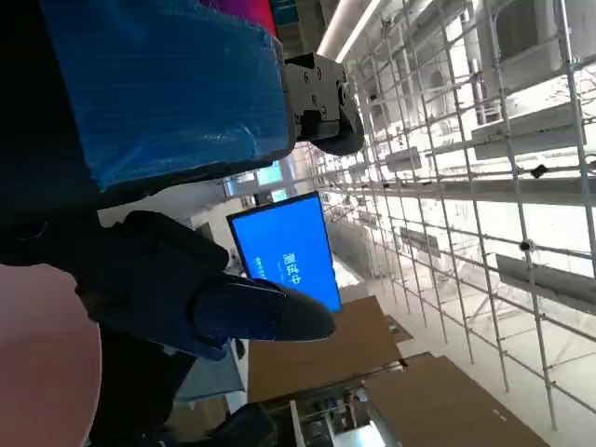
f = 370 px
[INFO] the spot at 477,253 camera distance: 380 centimetres.
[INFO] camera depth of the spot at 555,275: 289 centimetres.
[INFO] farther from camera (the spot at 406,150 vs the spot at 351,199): The spot at 351,199.
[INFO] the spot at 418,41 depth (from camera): 367 centimetres.
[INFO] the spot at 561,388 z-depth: 289 centimetres.
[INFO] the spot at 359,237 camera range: 605 centimetres.
